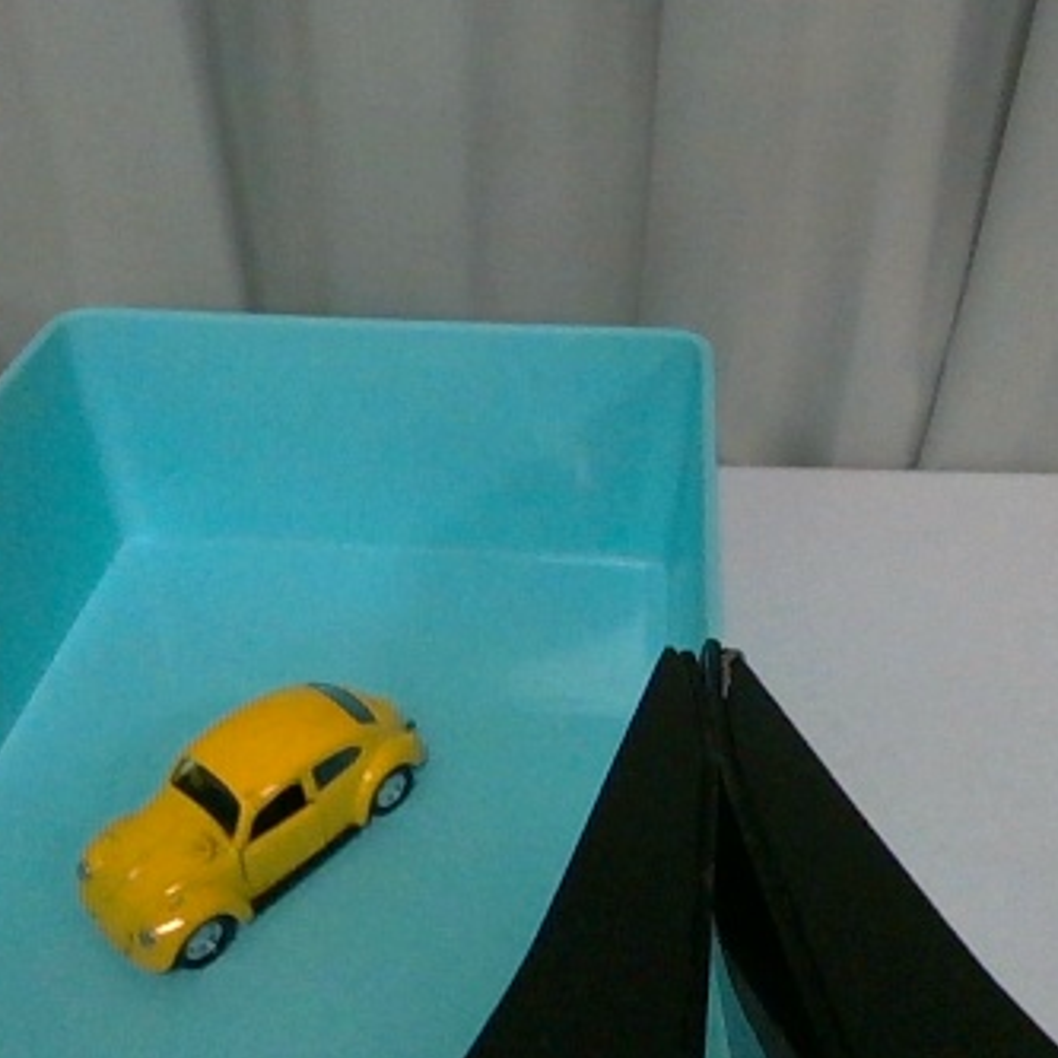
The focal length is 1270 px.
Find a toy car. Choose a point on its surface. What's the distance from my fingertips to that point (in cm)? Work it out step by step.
Where the fingertips would meet: at (673, 657), depth ≈ 10.2 cm
Toy car: at (312, 760), depth ≈ 35.9 cm
Forward = object depth - fingertip depth = 35.9 - 10.2 = 25.7 cm
Right of the fingertips ≈ -7.9 cm
Down from the fingertips ≈ 8.4 cm
Total distance = sqrt(forward^2 + right^2 + down^2) = sqrt(25.7^2 + (-7.9)^2 + 8.4^2) = 28.2 cm
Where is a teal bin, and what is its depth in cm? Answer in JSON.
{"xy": [192, 513], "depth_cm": 50.1}
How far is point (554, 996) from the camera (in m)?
0.065
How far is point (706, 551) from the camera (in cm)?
34.9
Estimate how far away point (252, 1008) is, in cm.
34.0
